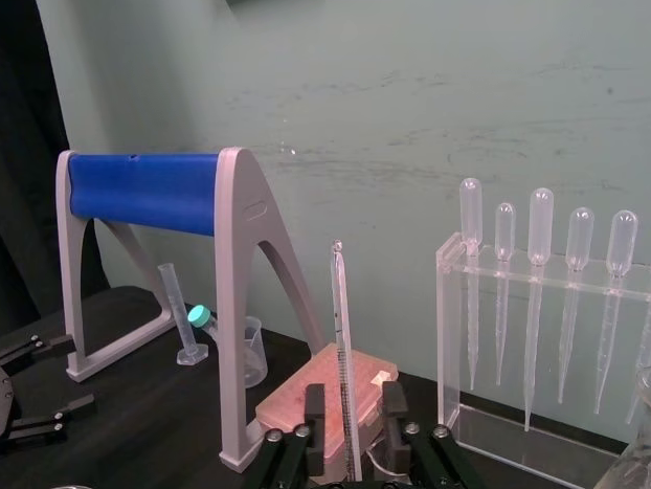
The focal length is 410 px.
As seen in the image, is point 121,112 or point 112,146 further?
point 112,146

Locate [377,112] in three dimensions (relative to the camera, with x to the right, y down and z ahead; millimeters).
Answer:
(82, -208, 653)

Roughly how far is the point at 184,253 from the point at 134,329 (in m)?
0.497

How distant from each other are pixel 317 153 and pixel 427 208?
22.6 centimetres

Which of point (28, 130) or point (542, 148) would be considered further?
point (28, 130)

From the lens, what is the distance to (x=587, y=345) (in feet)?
1.851

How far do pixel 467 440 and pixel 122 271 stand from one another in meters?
1.211

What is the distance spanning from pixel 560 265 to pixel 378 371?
0.188 meters

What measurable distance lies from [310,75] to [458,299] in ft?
1.656

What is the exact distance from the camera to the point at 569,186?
20.83 inches

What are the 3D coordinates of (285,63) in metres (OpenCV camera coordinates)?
(-0.070, -0.315, 0.721)

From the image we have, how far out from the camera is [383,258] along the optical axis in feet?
2.457

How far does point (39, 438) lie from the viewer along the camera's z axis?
1.036 ft

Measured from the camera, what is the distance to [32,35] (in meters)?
0.953

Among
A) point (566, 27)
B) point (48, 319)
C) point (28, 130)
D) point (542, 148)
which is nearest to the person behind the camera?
point (566, 27)

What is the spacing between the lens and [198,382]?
1.633ft

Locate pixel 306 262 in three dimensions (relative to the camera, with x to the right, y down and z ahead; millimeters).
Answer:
(-41, 38, 873)

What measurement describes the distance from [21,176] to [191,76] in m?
0.376

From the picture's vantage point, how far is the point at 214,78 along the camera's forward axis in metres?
0.833

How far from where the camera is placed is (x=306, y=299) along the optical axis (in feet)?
1.379

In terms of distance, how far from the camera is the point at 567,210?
0.540m

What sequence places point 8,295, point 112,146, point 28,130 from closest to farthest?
1. point 28,130
2. point 8,295
3. point 112,146

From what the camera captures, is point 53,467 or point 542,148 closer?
point 53,467
